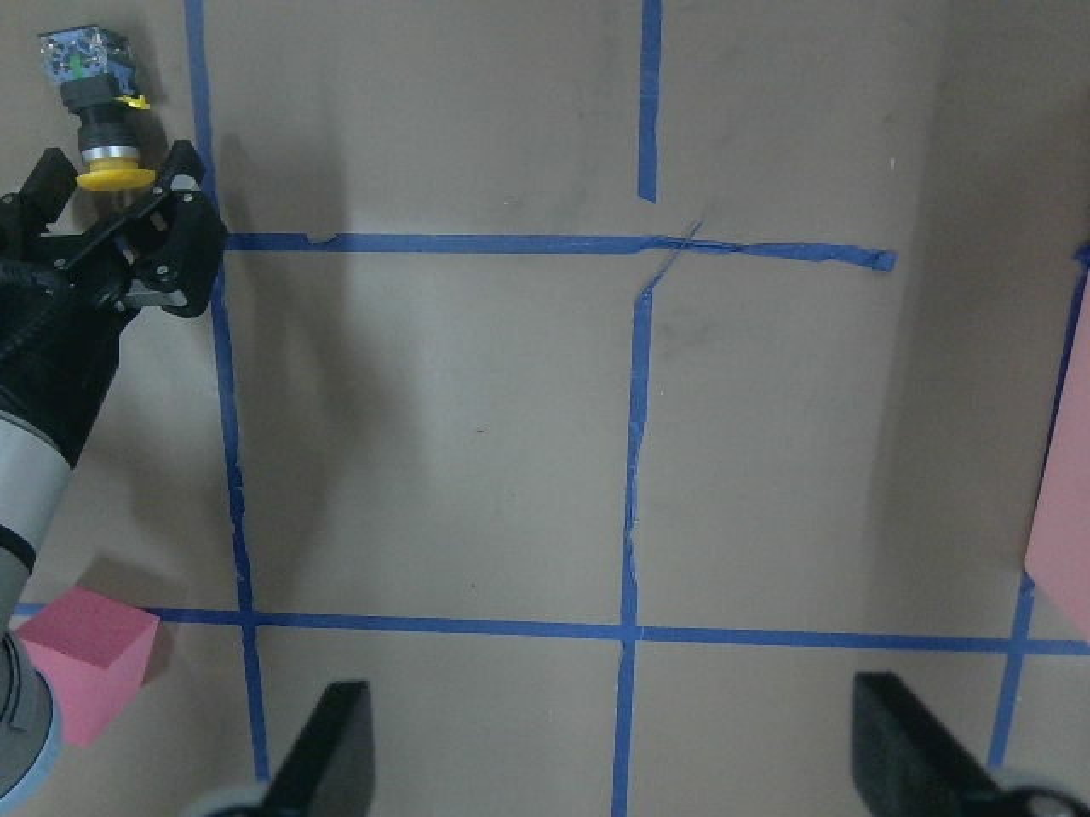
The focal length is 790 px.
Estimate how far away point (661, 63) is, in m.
0.411
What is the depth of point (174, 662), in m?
0.512
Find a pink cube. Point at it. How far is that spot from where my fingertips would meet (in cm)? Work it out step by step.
Where the fingertips would meet: at (607, 696), depth ≈ 16.0 cm
Pink cube: at (89, 642), depth ≈ 46.9 cm
Forward = object depth - fingertip depth = 46.9 - 16.0 = 30.9 cm
Right of the fingertips ≈ -28.5 cm
Down from the fingertips ≈ 8.0 cm
Distance = √(forward² + right² + down²) = √(30.9² + (-28.5)² + 8.0²) = 42.8 cm
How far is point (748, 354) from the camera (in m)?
0.444
